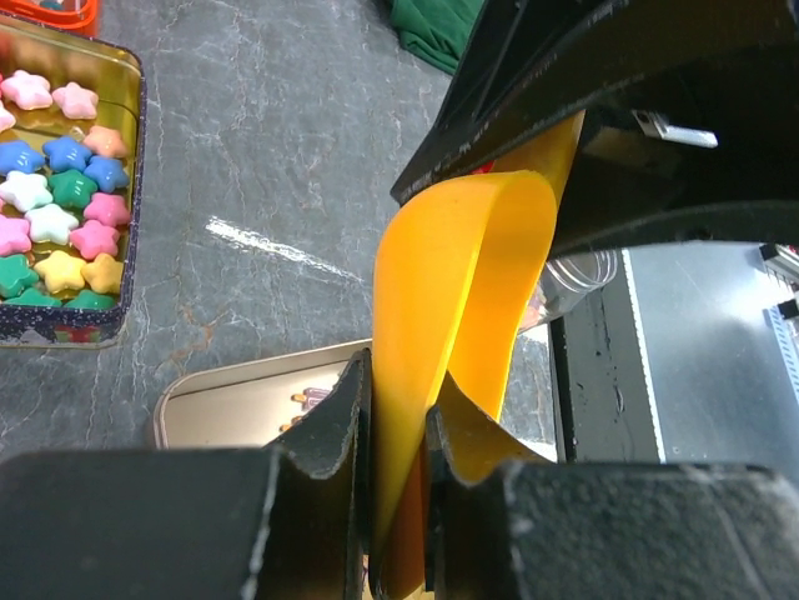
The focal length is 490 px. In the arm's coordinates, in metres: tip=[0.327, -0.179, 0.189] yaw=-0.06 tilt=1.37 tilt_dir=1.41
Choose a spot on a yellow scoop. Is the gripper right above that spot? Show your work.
Yellow scoop: pixel (462, 255)
Spot straight below the gripper: (262, 453)
Error right in the image: about -0.009 m (as if seen from straight overhead; perspective puts the point's pixel right of the landing spot)
Error up in the image: about 0.010 m
Image right, in the arm's axes = (cos(yaw), sin(yaw)) = (cos(-0.06), sin(-0.06)) = (0.998, -0.060)
Image up, in the arm's axes = (-sin(yaw), cos(yaw)) = (0.060, 0.998)
Move = error right * image right + error up * image up = -0.009 * (0.998, -0.060) + 0.010 * (0.060, 0.998) = (-0.008, 0.011) m
Goal = tip + move = (0.327, -0.179) + (-0.008, 0.011) = (0.319, -0.168) m
Distance to move = sqrt((-0.008)^2 + 0.011^2) = 0.014 m
Lined up (within 0.02 m)? 0.014 < 0.02, so yes
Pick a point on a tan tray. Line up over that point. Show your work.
Tan tray: pixel (229, 406)
Spot straight below the gripper: (262, 453)
Error right in the image: about -0.024 m
Error up in the image: about 0.025 m
Image right, in the arm's axes = (cos(yaw), sin(yaw)) = (cos(-0.06), sin(-0.06)) = (0.998, -0.060)
Image up, in the arm's axes = (-sin(yaw), cos(yaw)) = (0.060, 0.998)
Move = error right * image right + error up * image up = -0.024 * (0.998, -0.060) + 0.025 * (0.060, 0.998) = (-0.022, 0.026) m
Goal = tip + move = (0.327, -0.179) + (-0.022, 0.026) = (0.305, -0.153) m
Distance to move = sqrt((-0.022)^2 + 0.026^2) = 0.034 m
Lined up before moving (within 0.02 m)? 0.034 >= 0.02, so no
